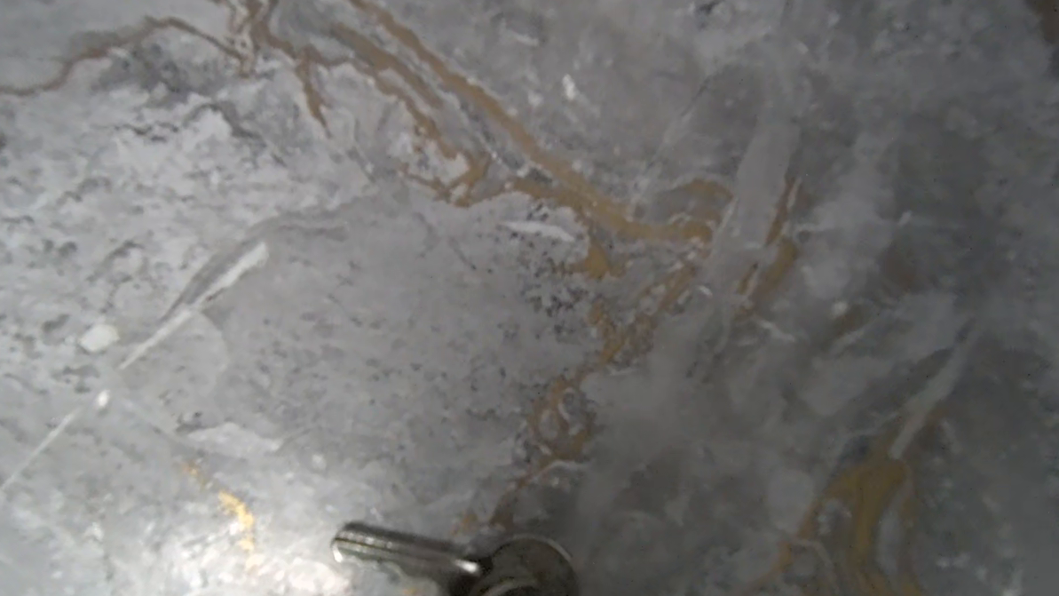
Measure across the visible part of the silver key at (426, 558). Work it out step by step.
Real size ≈ 2.5 cm
Edges: (334, 536), (485, 572)
Size in the image = √((485 − 334)² + (572 − 536)²) = 155 px
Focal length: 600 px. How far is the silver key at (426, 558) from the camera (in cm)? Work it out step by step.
Depth = focal length × real size ÷ size in the image = 600 × 2.5 ÷ 155 = 9.7 cm
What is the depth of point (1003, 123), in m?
0.086
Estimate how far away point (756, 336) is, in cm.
9.1
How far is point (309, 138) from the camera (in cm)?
9.1
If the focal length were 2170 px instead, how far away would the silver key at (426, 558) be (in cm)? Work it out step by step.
Depth = focal length × real size ÷ size in the image = 2170 × 2.5 ÷ 155 = 35.0 cm
